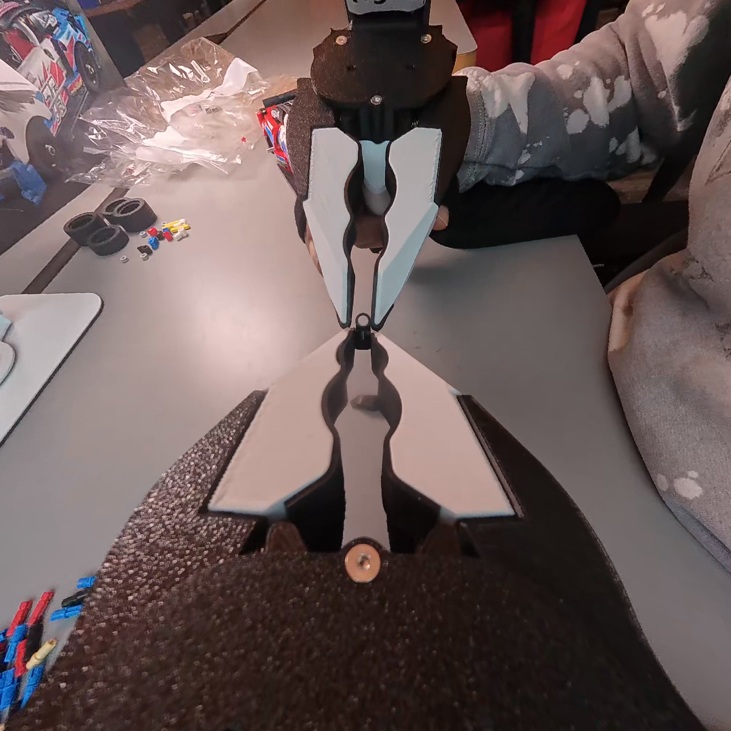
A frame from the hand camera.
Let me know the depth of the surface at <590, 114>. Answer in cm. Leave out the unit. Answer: 24.5
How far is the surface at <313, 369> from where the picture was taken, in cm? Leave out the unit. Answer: 10.7
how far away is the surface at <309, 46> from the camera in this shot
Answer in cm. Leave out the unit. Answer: 67.7
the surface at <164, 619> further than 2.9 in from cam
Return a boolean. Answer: False
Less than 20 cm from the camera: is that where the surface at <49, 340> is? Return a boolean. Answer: False
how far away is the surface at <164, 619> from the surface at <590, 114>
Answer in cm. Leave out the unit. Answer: 37.4
